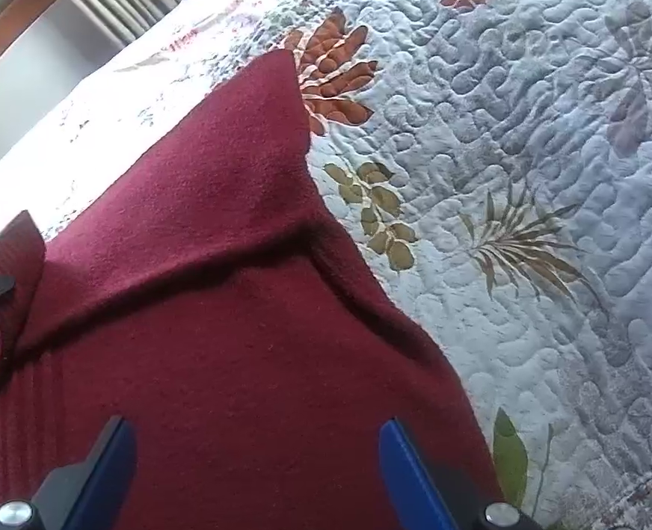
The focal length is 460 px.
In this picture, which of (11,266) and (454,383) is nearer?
(454,383)

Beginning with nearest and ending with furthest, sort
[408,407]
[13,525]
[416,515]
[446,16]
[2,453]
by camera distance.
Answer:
[13,525] → [416,515] → [408,407] → [2,453] → [446,16]

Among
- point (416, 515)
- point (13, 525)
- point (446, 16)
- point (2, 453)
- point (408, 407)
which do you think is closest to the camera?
point (13, 525)

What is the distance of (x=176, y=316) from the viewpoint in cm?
26.7

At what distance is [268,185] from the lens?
0.282 m

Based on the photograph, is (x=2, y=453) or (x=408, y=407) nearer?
(x=408, y=407)

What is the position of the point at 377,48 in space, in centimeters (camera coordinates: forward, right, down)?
(37.2, 5.0, -19.0)

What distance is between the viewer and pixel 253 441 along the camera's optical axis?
22.2cm

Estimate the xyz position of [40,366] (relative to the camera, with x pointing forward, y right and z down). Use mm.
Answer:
(283, -208, 72)

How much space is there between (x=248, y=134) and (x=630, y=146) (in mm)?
264

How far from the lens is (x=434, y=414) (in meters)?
0.220

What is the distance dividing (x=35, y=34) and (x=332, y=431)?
6.573ft

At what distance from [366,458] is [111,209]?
0.266 meters

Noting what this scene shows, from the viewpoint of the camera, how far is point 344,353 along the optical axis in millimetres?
243

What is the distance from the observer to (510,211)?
31.2 cm

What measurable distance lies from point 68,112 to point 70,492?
1.294 metres

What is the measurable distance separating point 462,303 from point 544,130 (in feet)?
0.475

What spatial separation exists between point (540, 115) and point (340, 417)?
0.256 metres

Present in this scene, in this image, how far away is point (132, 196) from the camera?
0.326 m

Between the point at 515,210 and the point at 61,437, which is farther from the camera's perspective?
the point at 515,210

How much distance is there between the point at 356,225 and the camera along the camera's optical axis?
0.314 m

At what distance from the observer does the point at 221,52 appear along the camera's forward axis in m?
0.829

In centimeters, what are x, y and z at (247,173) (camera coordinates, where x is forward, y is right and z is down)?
(29.1, -5.0, -6.0)
